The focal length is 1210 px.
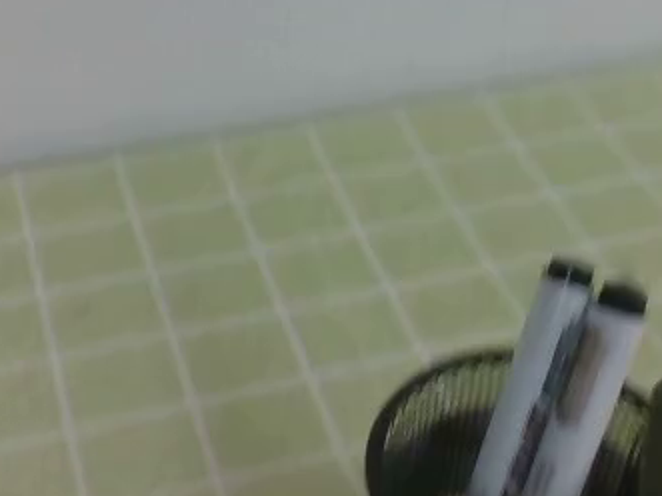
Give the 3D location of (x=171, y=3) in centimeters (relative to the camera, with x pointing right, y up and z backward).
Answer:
(-7.2, 11.1, -54.4)

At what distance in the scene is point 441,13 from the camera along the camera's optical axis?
0.591 m

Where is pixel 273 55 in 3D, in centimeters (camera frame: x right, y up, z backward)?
(-2.8, 9.3, -58.1)

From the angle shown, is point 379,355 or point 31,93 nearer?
point 379,355

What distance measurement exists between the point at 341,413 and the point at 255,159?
6.50 inches

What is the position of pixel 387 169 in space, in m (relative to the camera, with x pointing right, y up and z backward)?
(0.027, 0.038, -0.581)

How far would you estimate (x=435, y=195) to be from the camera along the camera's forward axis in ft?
1.859

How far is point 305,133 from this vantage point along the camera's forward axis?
0.603m

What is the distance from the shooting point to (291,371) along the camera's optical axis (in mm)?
486

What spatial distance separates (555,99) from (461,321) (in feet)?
0.559

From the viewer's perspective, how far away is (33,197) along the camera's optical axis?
1.859ft

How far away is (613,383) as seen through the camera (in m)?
0.332

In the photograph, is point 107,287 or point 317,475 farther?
point 107,287

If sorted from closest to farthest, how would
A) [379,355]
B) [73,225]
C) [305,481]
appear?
[305,481] → [379,355] → [73,225]

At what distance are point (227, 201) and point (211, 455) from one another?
0.484 feet

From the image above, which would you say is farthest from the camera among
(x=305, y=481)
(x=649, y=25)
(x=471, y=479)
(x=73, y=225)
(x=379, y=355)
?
(x=649, y=25)

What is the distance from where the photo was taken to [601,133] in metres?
0.601

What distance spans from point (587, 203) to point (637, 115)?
77 mm

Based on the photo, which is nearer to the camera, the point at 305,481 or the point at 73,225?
the point at 305,481

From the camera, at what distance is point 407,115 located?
2.013 feet

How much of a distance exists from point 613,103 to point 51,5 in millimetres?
284

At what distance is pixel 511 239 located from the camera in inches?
21.40

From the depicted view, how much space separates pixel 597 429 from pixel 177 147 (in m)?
0.315
